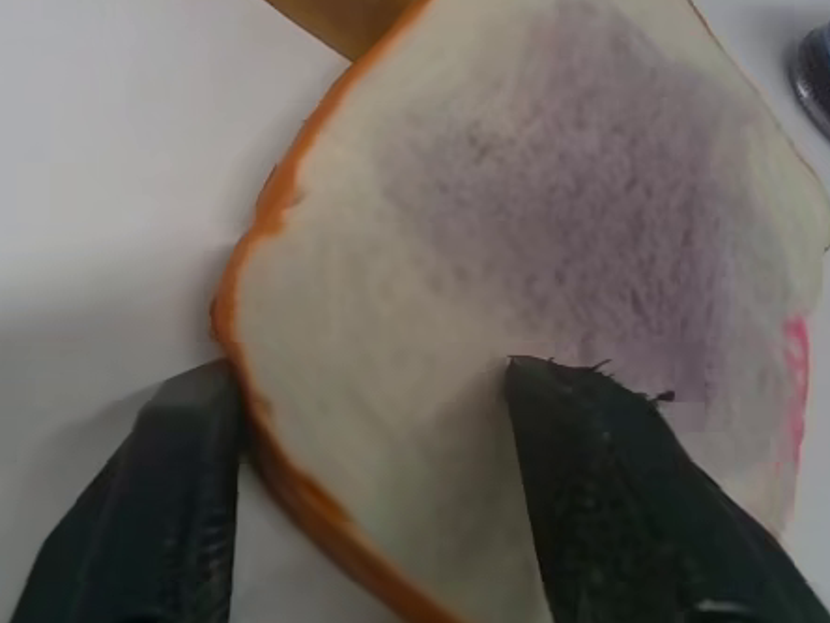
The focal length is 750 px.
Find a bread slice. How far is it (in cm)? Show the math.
Location: (546, 173)
Edges: (323, 103), (791, 493)
Size in the image = sqrt((791 - 323)**2 + (493 - 103)**2) = 609 px
Actual size ~ 10.3 cm
Distance = focal length * actual size / size in the image = 750 * 10.3 / 609 = 12.7 cm
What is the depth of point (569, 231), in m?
0.119
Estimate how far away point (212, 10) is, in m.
0.132
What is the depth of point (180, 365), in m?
0.095
